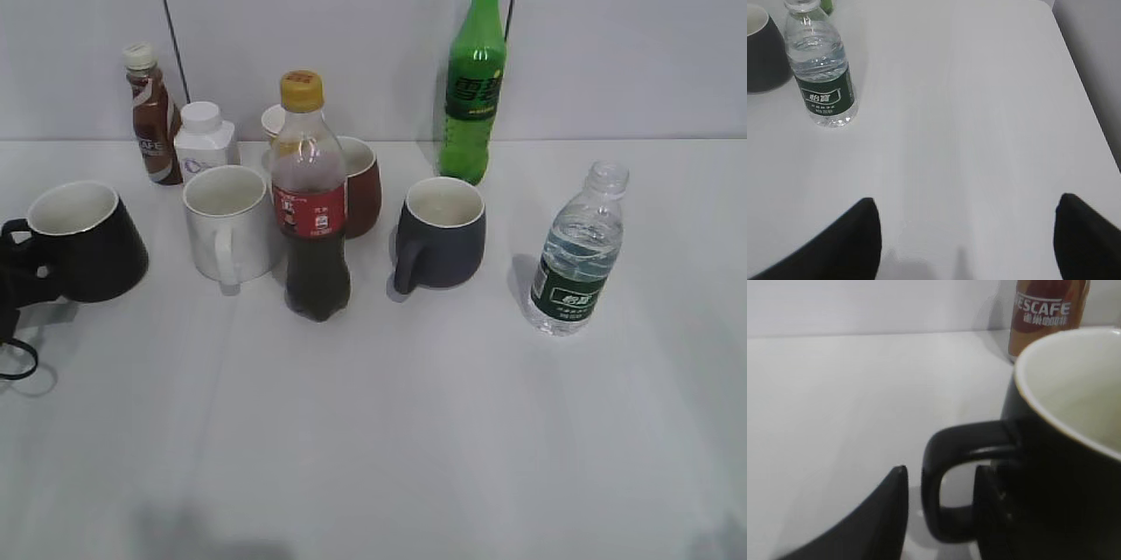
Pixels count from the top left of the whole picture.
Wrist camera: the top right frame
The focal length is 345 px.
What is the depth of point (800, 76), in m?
0.357
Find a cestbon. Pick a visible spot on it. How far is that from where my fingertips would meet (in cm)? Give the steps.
Where the fingertips would meet: pixel (970, 224), depth ≈ 12.1 cm
Cestbon: pixel (819, 63), depth ≈ 34.6 cm
Forward = object depth - fingertip depth = 34.6 - 12.1 = 22.5 cm
Right of the fingertips ≈ -15.3 cm
Down from the fingertips ≈ -11.3 cm
Total distance = √(forward² + right² + down²) = √(22.5² + (-15.3)² + (-11.3)²) = 29.5 cm
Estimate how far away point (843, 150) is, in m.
0.401
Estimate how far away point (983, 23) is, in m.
0.600
